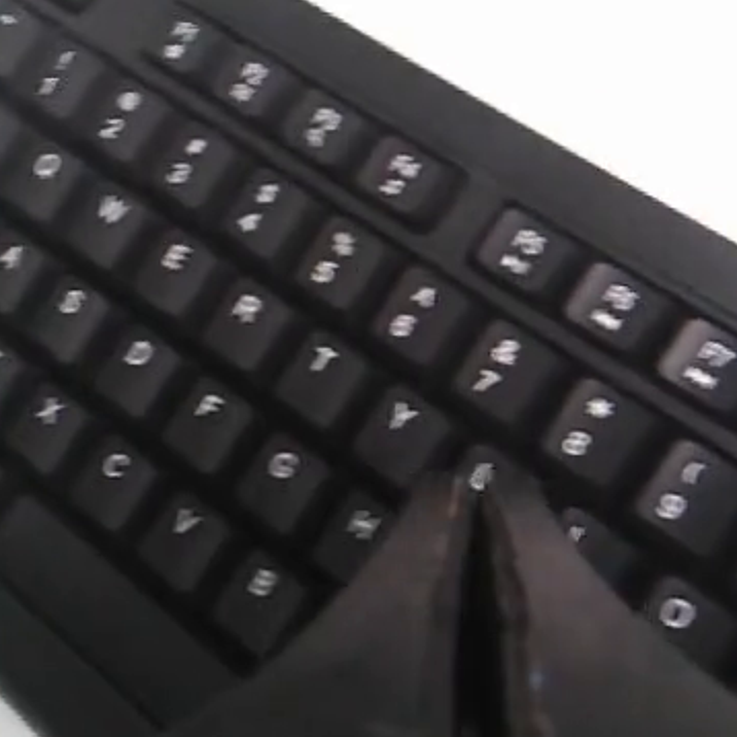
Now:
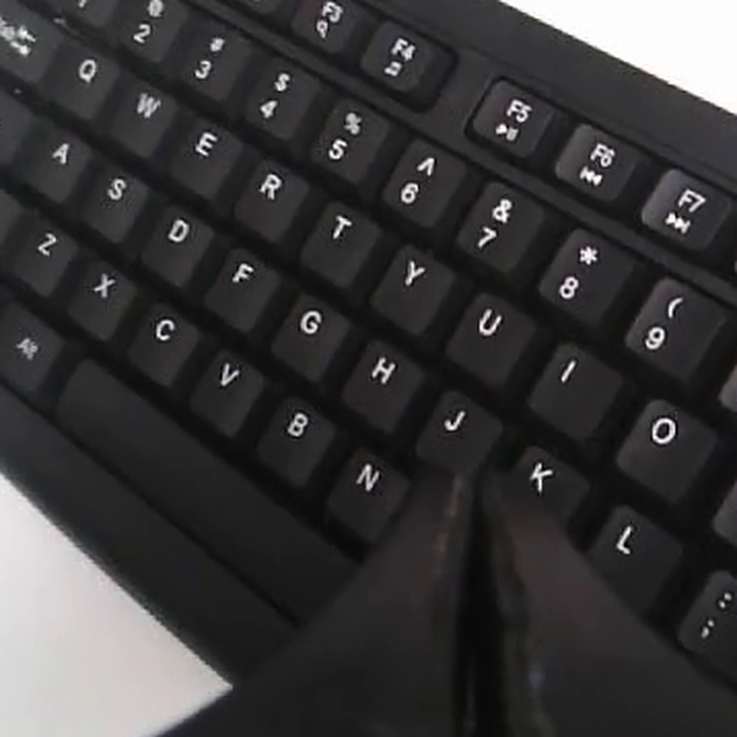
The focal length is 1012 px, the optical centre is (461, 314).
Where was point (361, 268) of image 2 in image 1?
[343, 407]
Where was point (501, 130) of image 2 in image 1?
[506, 262]
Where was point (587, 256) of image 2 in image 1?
[599, 409]
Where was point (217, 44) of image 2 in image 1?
[196, 146]
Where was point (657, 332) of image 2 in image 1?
[673, 500]
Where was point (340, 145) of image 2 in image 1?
[328, 267]
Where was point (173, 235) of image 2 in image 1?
[133, 358]
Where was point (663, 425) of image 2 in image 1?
[675, 605]
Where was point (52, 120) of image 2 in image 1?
[2, 219]
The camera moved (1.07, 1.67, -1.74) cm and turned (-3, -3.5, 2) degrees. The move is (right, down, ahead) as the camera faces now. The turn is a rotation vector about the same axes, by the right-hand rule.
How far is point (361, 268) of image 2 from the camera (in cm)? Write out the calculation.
In image 1: (343, 407)
Lens distortion: small
With the camera's turn undone = (343, 407) rotated by (3, 3.5, -2) degrees = (408, 356)
Shift in y = 356 - 268 = 88 px
Pixels from centre = 356 - 314 = 42 px
Depth = (focal length * move down - pixels from centre * move ahead) / shift = (1012 * 1.67 - 42 * (-1.74)) / 88 = (1690.04 - (-73.08)) / 88 = 1763.12 / 88 = 20.0 cm
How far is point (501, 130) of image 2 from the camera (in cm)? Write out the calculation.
In image 1: (506, 262)
Lens distortion: small
With the camera's turn undone = (506, 262) rotated by (3, 3.5, -2) degrees = (566, 206)
Shift in y = 206 - 130 = 76 px
Pixels from centre = 206 - 314 = -108 px
Depth = (focal length * move down - pixels from centre * move ahead) / shift = (1012 * 1.67 - (-108) * (-1.74)) / 76 = (1690.04 - 187.92) / 76 = 1502.12 / 76 = 19.8 cm
